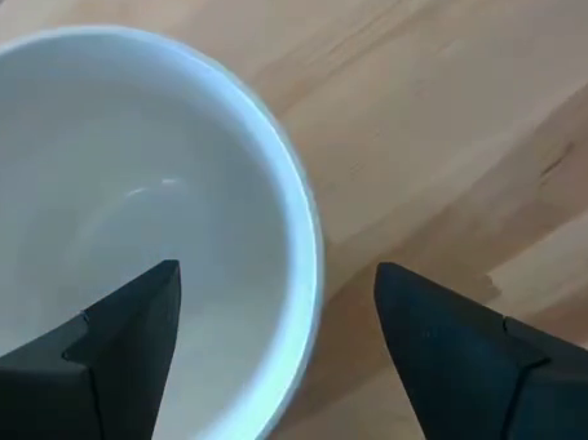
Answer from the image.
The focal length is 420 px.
Operator: If the jaws kept going straight ahead, would they pass within 1 inch of the white bowl located at (76, 221)?
1: No
2: Yes
Robot: 1
Operator: Approach-axis distance from fingertips to the white bowl located at (76, 221), please.
1: 1.4 inches
2: 3.5 inches
3: 5.4 inches
4: 2.2 inches
Robot: 2
